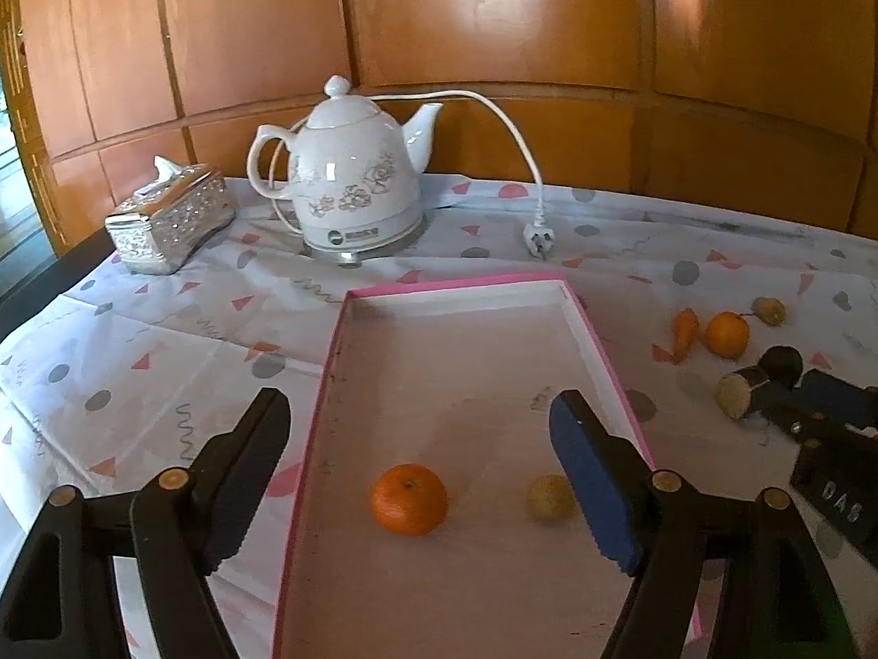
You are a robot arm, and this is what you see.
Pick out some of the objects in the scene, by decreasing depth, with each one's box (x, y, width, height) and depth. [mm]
- silver tissue box: [105, 157, 131, 118], 462 mm
- white power plug: [523, 222, 32, 37], 431 mm
- white electric kettle: [247, 75, 195, 182], 417 mm
- carrot: [672, 308, 27, 56], 297 mm
- round beige fruit: [751, 297, 36, 29], 296 mm
- orange fruit: [703, 312, 47, 47], 270 mm
- round beige fruit: [525, 474, 51, 49], 187 mm
- orange fruit: [369, 464, 80, 72], 183 mm

